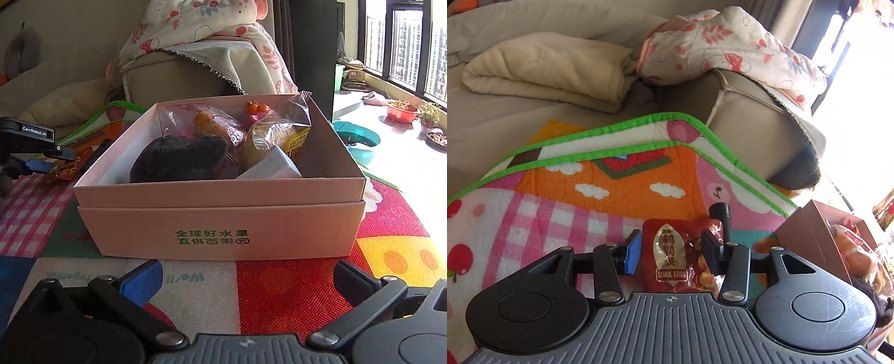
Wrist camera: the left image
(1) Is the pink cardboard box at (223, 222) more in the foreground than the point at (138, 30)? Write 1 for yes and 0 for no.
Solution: 1
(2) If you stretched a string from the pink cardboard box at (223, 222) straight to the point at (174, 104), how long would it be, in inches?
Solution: roughly 8 inches
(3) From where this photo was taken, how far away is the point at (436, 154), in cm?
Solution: roughly 136 centimeters
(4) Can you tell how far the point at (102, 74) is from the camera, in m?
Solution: roughly 0.96 meters
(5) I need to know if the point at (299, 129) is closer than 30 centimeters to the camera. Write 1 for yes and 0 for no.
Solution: 1
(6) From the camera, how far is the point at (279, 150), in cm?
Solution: roughly 16 centimeters
